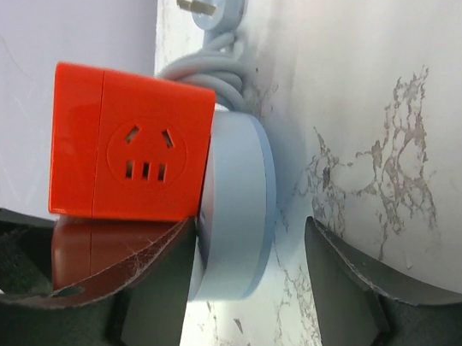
Q1. Suppose a sheet of paper hides the photo's left half. Would most of the orange-red cube socket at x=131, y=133 be hidden?
A. yes B. no
A1. A

Q2. For someone behind the camera facing the same way, is the orange-red cube socket on their right-hand side?
A. no B. yes
A2. A

Q3. Suppose the lens is sharp at the distance of the orange-red cube socket. Is the plug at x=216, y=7 blurry from being behind the focus or in front of the focus?
A. behind the focus B. in front of the focus
A3. A

